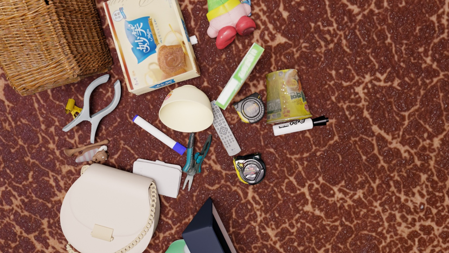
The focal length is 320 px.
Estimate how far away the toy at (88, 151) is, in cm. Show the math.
Endpoints: (63, 151), (109, 141)
Real size ≈ 11.1 cm
Size in pixels = √((109 - 63)² + (151 - 141)²) = 47 px
Distance = focal length · real size / size in pixels = 320 · 11.1 / 47 = 75.6 cm
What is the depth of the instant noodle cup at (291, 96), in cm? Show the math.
Endpoints: (288, 69), (288, 120)
Real size ≈ 11.3 cm
Size in pixels = 120 - 69 = 51 px
Distance = focal length · real size / size in pixels = 320 · 11.3 / 51 = 70.9 cm
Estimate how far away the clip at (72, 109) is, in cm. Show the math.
Endpoints: (68, 100), (80, 112)
Real size ≈ 4.1 cm
Size in pixels = √((80 - 68)² + (112 - 100)²) = 17 px
Distance = focal length · real size / size in pixels = 320 · 4.1 / 17 = 77.2 cm
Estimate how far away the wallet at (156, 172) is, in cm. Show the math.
Endpoints: (132, 170), (180, 182)
Real size ≈ 11.8 cm
Size in pixels = √((180 - 132)² + (182 - 170)²) = 49 px
Distance = focal length · real size / size in pixels = 320 · 11.8 / 49 = 77.1 cm
